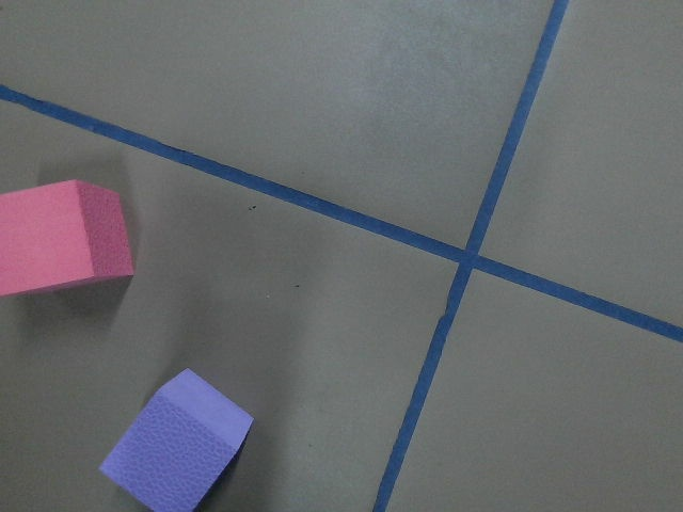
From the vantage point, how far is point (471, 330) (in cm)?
35.0

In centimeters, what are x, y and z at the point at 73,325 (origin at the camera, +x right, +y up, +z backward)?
(-19.2, -5.1, -35.0)

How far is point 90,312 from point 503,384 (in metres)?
0.298

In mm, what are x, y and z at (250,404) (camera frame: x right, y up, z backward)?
(-66, -107, -350)

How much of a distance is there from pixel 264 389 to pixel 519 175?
0.777 feet

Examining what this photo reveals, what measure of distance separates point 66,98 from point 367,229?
23.4cm

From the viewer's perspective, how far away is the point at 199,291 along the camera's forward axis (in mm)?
351

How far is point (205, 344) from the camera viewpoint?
350mm

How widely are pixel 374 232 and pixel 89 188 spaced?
18.8 cm

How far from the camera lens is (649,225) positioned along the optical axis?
35.0cm

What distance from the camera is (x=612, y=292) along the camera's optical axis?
1.148 ft

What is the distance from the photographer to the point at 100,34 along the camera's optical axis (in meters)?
0.352

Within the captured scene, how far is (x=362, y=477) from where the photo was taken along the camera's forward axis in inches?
13.76

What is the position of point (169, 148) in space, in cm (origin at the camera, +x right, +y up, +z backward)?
(-12.4, 7.5, -35.1)

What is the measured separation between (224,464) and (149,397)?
9.2cm

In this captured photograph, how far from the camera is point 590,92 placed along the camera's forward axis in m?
0.351

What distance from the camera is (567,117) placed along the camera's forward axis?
0.351 meters

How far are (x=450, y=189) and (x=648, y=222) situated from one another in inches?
5.60
